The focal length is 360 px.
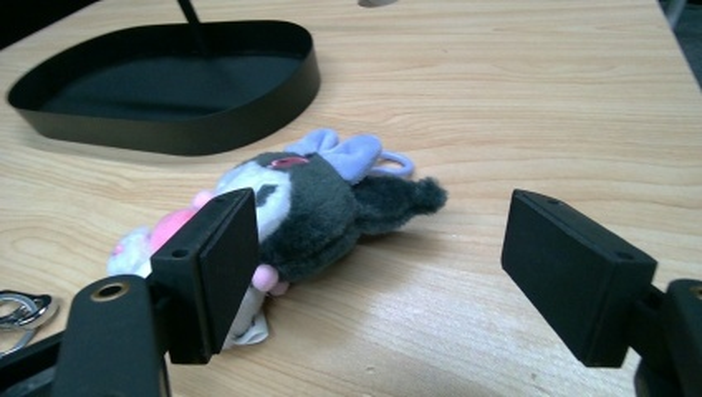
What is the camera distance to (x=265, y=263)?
13.7 cm

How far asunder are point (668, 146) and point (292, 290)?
20.6 centimetres

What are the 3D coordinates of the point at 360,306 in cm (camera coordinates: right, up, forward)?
(0.4, -4.7, 15.4)

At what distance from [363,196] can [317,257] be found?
0.111 feet

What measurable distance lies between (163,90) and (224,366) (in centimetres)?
28.0

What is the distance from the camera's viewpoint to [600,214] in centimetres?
16.6

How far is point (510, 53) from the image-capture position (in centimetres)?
27.6

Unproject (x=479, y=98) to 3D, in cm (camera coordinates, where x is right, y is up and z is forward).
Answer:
(8.7, 6.8, 24.3)

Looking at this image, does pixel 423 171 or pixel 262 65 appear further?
pixel 262 65

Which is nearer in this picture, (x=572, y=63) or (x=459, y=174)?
(x=459, y=174)

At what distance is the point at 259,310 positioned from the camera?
0.153 meters

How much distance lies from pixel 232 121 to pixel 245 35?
158 mm

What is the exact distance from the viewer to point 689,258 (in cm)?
14.5

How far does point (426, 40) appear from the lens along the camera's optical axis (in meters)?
0.314

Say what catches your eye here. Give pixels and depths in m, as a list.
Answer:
- doll (307, 205): 0.142 m

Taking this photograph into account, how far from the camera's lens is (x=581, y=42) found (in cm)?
27.0

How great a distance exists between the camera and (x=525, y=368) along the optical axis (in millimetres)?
127
